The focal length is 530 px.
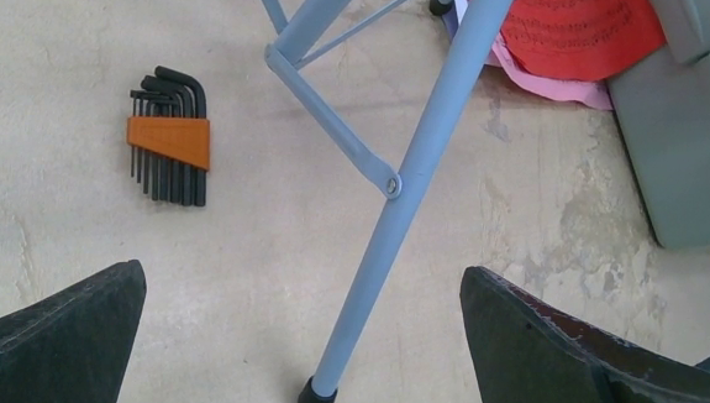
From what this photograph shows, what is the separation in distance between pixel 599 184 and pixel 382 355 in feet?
0.99

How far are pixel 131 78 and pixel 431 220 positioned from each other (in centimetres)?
22.6

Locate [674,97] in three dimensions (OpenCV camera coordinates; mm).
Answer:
(296, -97, 504)

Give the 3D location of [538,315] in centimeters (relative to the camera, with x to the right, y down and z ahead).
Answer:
(3.5, 2.2, 10.5)

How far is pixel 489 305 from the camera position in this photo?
0.411 feet

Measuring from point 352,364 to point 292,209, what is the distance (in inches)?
4.01

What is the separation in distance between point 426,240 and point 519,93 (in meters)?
0.20

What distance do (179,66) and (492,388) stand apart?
27.7 cm

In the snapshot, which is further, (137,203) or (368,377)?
(368,377)

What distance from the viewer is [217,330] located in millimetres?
291

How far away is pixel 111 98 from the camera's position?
0.30 meters

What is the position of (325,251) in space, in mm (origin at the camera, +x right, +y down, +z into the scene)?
(-19, 32, 341)

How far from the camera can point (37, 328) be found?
0.09 m

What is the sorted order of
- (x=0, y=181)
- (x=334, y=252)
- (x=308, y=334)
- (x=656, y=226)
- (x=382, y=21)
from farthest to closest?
1. (x=656, y=226)
2. (x=382, y=21)
3. (x=334, y=252)
4. (x=308, y=334)
5. (x=0, y=181)

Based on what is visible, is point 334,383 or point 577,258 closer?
point 334,383

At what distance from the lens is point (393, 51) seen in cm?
42.8

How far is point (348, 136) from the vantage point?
236 mm

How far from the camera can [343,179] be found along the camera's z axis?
365 millimetres

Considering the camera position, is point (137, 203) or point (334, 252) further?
point (334, 252)

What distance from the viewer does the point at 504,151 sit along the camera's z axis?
0.46 m

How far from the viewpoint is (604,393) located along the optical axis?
0.07m

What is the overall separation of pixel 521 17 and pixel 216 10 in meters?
0.31

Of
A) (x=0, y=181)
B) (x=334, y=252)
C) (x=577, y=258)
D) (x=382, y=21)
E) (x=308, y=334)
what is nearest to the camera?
(x=0, y=181)
